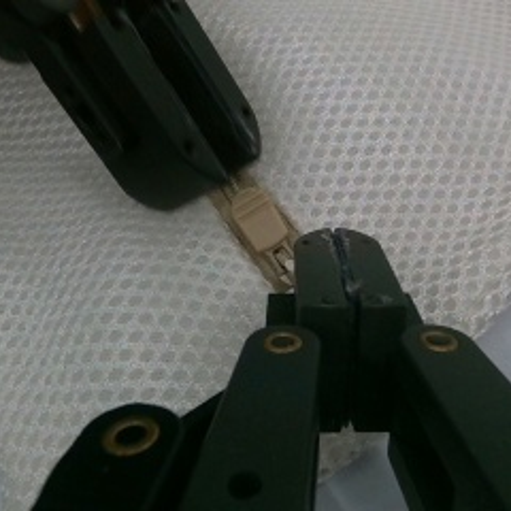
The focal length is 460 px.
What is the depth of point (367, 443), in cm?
8.5
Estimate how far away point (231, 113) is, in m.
0.113
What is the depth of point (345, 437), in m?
0.085
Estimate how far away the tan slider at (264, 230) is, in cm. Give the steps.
Actual size ≈ 1.1 cm
Endpoints: (244, 245), (285, 215)
Apparent size = √((285 − 244)² + (245 − 215)²) = 51 px
Distance = focal length × actual size ÷ apparent size = 460 × 1.1 ÷ 51 = 9.9 cm
